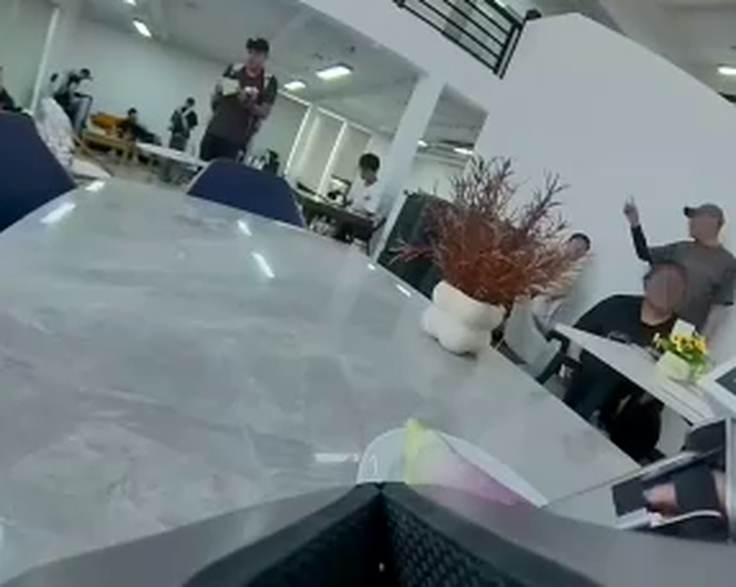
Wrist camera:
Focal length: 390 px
What's the camera depth reading for the spot at pixel (370,101), in inches? Answer in a sentence.

I'd say 205.4 inches.

How far away does the spot at pixel (32,503) sit from the point where this was shot, in inches? Tell me briefly.

Approximately 4.9 inches.

distance camera the spot at pixel (362,321)
In inches, please. Tell me briefly.

Around 20.3 inches.

What's the length of the vector from the spot at pixel (370,101) to the spot at pixel (32,503), in inches? Tell me briefly.

~229.7 inches

I'm trying to tell which is farther from the camera, the spot at pixel (511,262) or the spot at pixel (501,83). Tell me briefly.

The spot at pixel (501,83), I'd say.

What's nearer the camera in this picture, the spot at pixel (537,406) or the spot at pixel (727,242)? Answer in a sentence.

The nearer one is the spot at pixel (537,406).

